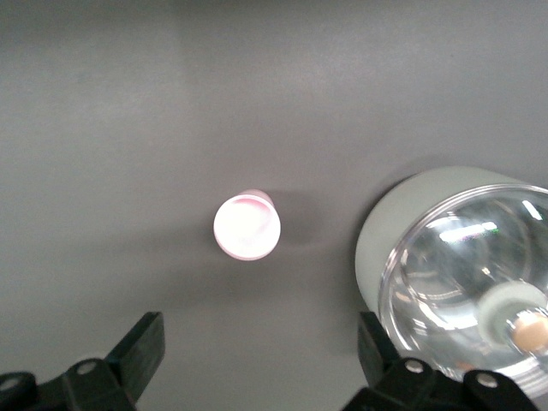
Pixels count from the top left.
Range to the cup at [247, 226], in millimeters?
405 millimeters.
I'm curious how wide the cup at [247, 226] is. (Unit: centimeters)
7.9 centimeters.
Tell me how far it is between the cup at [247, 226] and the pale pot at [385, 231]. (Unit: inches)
6.4 inches.
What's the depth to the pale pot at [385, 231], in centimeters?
38.0 centimeters.
